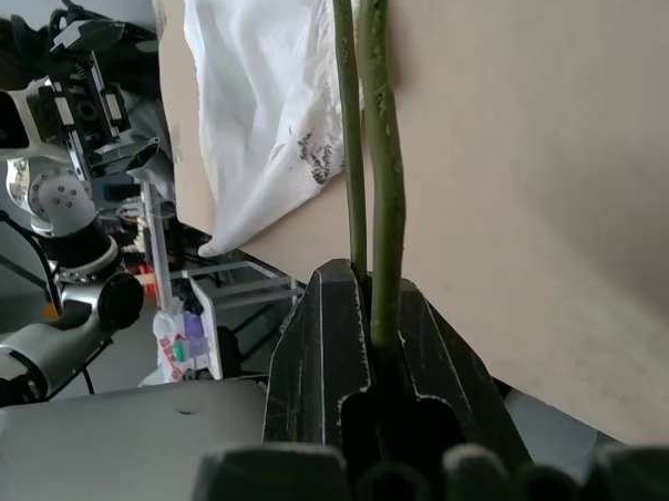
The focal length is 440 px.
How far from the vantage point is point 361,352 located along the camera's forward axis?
0.06 metres

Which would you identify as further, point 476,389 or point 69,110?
point 69,110

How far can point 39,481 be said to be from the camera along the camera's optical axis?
23.7cm

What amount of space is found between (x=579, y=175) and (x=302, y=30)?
6.72 inches

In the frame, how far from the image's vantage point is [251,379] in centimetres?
33.1

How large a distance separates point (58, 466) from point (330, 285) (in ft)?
0.87

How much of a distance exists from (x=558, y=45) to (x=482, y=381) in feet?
0.38

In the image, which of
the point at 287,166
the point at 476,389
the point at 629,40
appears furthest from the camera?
the point at 287,166

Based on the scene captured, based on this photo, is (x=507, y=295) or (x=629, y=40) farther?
(x=507, y=295)

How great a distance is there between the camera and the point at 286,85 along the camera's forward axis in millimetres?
279

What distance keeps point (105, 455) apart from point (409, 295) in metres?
0.26

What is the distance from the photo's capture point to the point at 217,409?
29.1 centimetres

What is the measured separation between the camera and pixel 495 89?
152 millimetres

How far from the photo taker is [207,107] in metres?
0.42

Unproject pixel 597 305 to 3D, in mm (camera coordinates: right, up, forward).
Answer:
(80, -17, 134)

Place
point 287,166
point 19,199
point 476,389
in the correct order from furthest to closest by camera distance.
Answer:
point 19,199, point 287,166, point 476,389

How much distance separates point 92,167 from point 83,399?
0.550 ft

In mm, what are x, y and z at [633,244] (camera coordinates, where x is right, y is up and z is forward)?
(83, 2, 122)

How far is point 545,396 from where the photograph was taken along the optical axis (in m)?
0.16

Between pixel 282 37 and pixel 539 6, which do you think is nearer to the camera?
pixel 539 6

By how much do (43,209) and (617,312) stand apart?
43.1 centimetres

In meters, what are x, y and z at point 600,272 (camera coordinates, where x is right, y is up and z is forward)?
(0.080, -0.007, 0.131)

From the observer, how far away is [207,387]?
315mm
